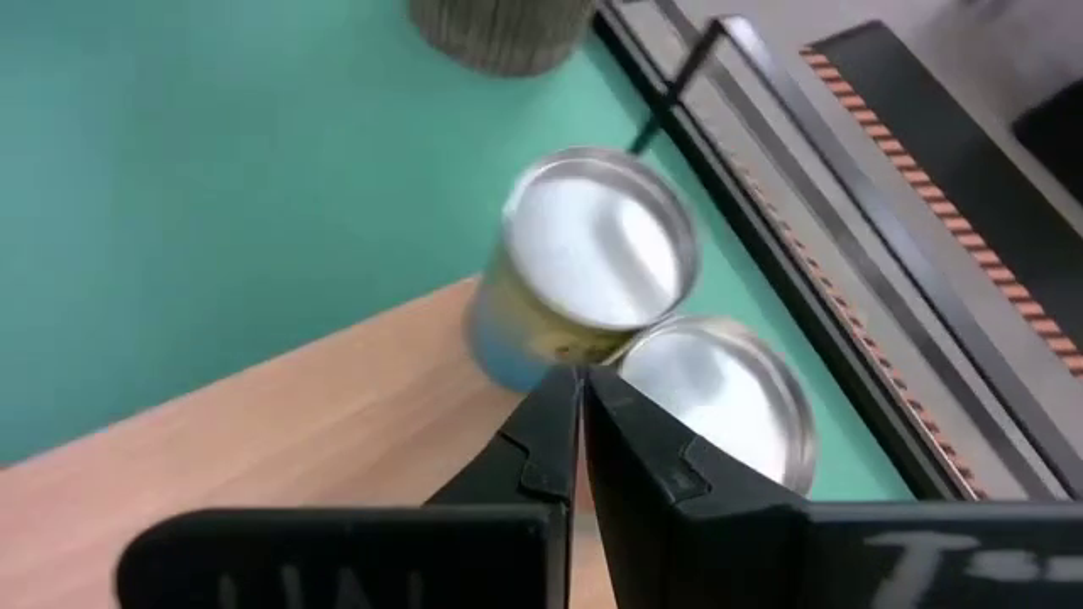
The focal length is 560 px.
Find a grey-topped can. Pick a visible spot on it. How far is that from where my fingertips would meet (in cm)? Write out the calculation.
Where the fingertips would meet: at (594, 399), depth ≈ 10.9 cm
Grey-topped can: at (510, 36), depth ≈ 34.2 cm
Ahead = object depth − fingertip depth = 34.2 − 10.9 = 23.3 cm
Right of the fingertips ≈ -2.9 cm
Down from the fingertips ≈ -18.4 cm
Total distance = √(ahead² + right² + down²) = √(23.3² + (-2.9)² + (-18.4)²) = 29.8 cm
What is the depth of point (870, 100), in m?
1.707
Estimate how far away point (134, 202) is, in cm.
27.3
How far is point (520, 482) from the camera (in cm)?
6.3
